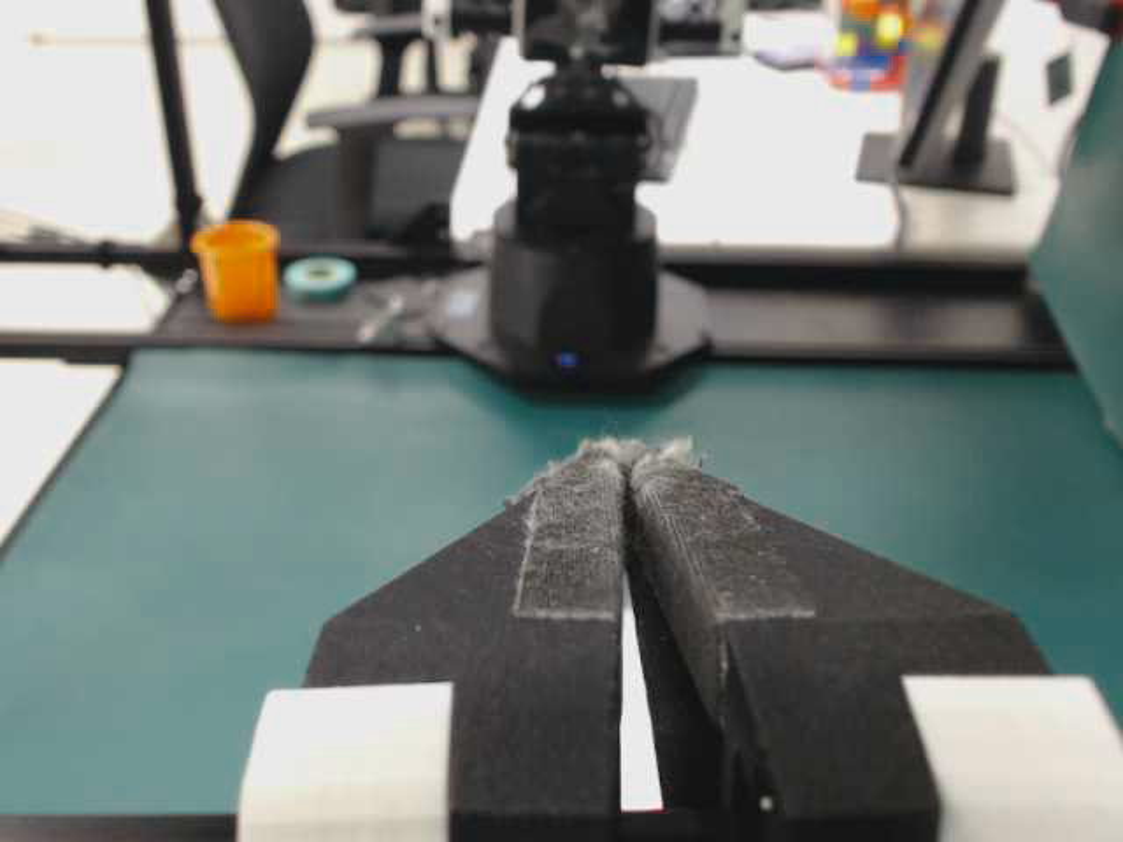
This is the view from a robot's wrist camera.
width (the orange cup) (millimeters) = 55
